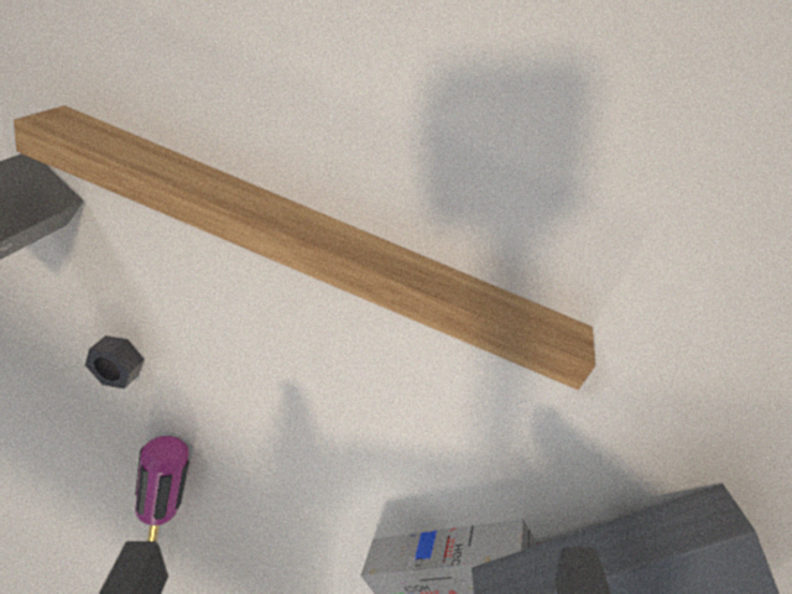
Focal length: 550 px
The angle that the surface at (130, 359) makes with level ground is 90 deg.
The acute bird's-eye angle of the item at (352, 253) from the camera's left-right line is 18 deg.
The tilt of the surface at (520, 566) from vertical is 0 deg.
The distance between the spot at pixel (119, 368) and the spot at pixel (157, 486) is 5.9 centimetres.
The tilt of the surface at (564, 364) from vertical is 90 deg.
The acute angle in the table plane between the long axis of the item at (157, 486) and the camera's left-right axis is 70 deg.
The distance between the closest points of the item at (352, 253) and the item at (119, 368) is 8.1 centimetres.
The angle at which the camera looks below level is 56 deg.
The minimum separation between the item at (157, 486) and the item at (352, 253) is 12.5 centimetres.
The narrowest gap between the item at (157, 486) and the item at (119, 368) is 3.0 centimetres.
